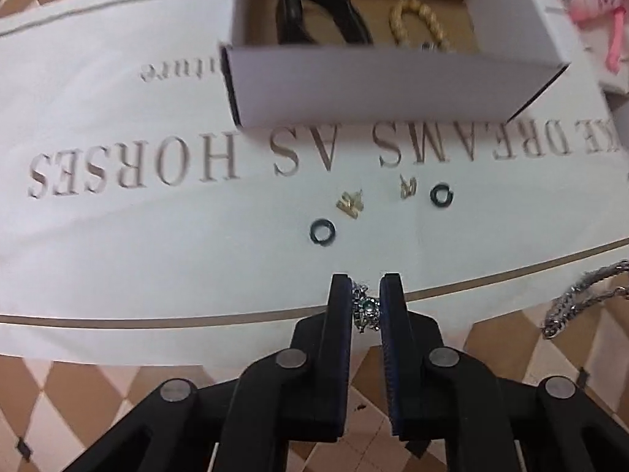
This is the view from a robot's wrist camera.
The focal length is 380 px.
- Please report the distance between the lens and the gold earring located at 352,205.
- 8.0 in
